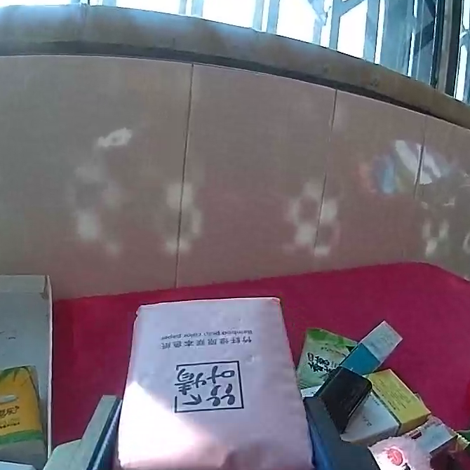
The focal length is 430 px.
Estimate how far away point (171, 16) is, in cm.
40.7
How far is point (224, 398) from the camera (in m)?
0.109
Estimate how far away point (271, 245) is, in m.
0.538
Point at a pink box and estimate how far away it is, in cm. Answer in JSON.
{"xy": [214, 435], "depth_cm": 10.0}
